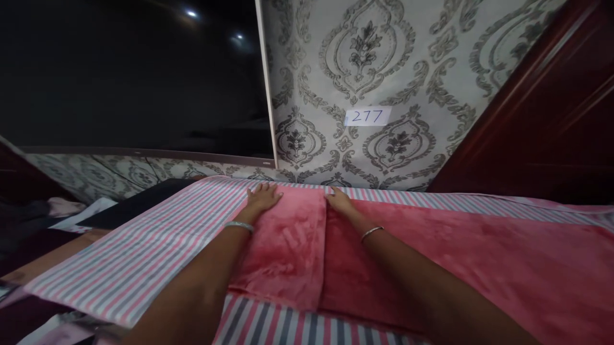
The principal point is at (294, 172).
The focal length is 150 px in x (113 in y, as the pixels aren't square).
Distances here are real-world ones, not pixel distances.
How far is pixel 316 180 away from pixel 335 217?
26.6 cm

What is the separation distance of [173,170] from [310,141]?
0.749 m

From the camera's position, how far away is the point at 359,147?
0.555 meters

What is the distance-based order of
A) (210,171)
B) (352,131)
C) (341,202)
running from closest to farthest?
(341,202), (352,131), (210,171)

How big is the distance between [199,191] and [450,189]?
97.1cm

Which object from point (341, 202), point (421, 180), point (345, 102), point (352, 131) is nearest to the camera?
point (341, 202)

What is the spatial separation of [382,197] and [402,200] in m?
0.066

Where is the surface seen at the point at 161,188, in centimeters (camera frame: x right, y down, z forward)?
(-65.3, 10.3, 75.3)

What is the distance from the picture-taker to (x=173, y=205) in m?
0.549

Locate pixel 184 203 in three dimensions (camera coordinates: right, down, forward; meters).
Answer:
(-0.403, 0.145, 0.561)

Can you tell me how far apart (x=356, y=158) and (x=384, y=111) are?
0.215 meters

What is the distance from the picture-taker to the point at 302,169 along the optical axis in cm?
66.0

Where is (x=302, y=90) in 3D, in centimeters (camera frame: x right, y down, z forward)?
(2.2, -32.6, 46.5)

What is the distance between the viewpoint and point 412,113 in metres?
0.460

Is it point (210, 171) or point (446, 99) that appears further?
point (210, 171)

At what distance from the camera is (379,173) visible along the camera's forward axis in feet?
2.028

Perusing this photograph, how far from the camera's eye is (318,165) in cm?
63.1

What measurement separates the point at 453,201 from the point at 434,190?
0.077 metres

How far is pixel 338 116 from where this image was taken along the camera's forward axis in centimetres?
49.9

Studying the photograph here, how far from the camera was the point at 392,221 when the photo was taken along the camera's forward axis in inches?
16.97

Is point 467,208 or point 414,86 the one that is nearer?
point 414,86

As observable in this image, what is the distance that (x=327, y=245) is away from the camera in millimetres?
370

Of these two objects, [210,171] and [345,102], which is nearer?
[345,102]
